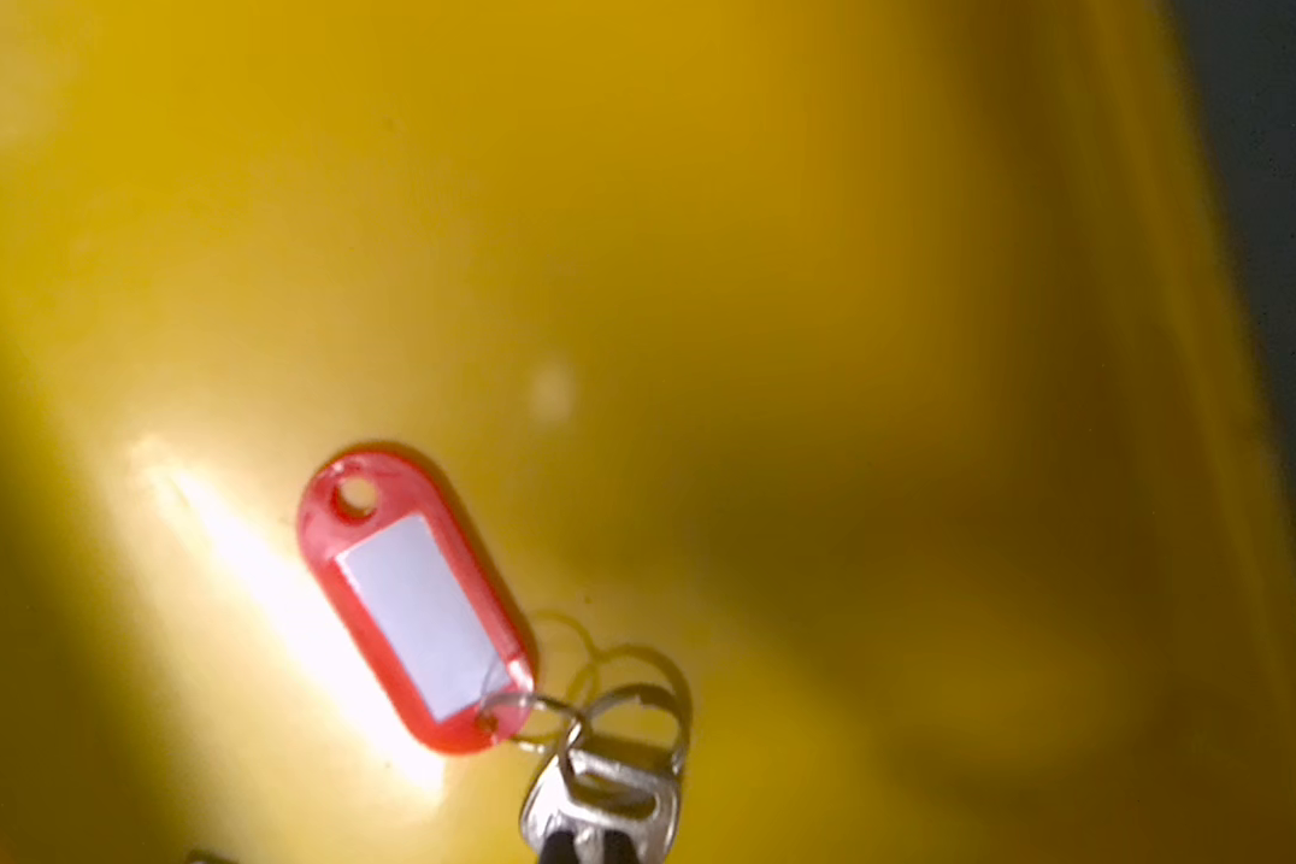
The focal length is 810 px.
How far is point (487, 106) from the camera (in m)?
0.11
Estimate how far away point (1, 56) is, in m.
0.10
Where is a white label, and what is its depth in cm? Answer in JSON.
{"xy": [416, 601], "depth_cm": 12.2}
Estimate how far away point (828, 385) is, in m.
0.12
